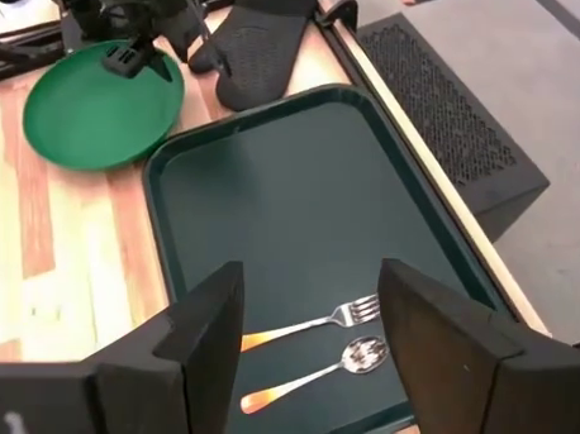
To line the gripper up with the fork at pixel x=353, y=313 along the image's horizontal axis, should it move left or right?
right
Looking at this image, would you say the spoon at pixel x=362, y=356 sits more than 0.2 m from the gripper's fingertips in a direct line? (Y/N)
Y
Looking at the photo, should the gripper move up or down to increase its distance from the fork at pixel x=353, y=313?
up
